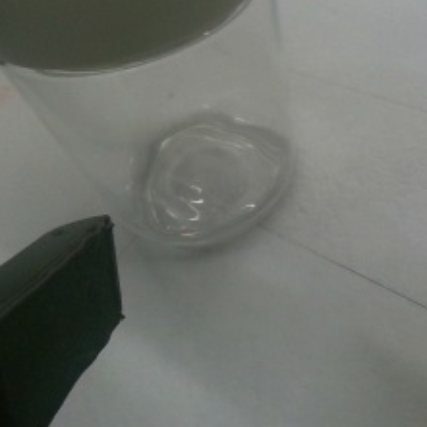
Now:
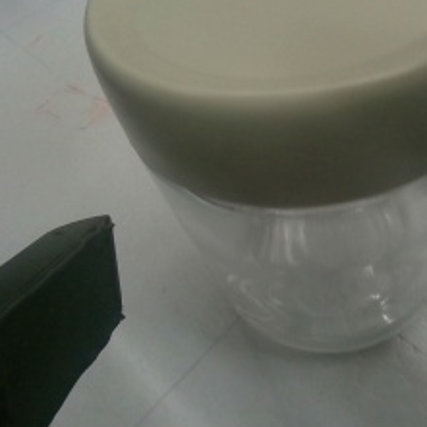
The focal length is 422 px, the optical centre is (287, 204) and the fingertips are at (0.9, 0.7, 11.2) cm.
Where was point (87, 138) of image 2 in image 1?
out of view
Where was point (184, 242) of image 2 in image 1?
[83, 189]
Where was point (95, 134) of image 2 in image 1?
out of view
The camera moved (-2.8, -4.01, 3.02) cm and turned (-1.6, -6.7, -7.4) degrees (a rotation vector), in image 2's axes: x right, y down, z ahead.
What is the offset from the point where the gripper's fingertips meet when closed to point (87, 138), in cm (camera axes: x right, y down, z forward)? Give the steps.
Match in image 1: out of view, so can't triangulate
Depth by eye ≈ 23.1 cm
Right of the camera = (x - centre x) · depth / focal length = (87 - 287) · 23.1 / 422 = -10.9 cm
Down from the camera = (y - centre y) · depth / focal length = (138 - 204) · 23.1 / 422 = -3.6 cm
Offset = (right, down, depth) - fingertips = (-10.9, -3.6, 23.1) - (0.9, 0.7, 11.2) = (-11.8, -4.3, 11.9) cm
Would the fingertips close on that exact spot? no
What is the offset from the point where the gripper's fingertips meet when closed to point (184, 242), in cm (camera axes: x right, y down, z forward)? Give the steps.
Match in image 1: (83, 189)
Lens distortion: small
Corrected for the turn = (83, 189) rotated by (1.6, 6.7, 7.4) degrees = (145, 156)
Parallax in y = 156 - 242 = -86 px
Pixels from centre = 156 - 204 = -48 px
Depth = (focal length · move down - pixels from centre · move ahead) / parallax = (422 · (-4.01) - (-48) · 3.02) / (-86) = (-1692.22 - (-144.96)) / (-86) = -1547.26 / (-86) = 18.0 cm
Right of the camera = (x - centre x) · depth / focal length = (184 - 287) · 18.0 / 422 = -4.4 cm
Down from the camera = (y - centre y) · depth / focal length = (242 - 204) · 18.0 / 422 = 1.6 cm
Offset = (right, down, depth) - fingertips = (-4.4, 1.6, 18.0) - (0.9, 0.7, 11.2) = (-5.3, 0.9, 6.8) cm
Would the fingertips close on that exact spot? no
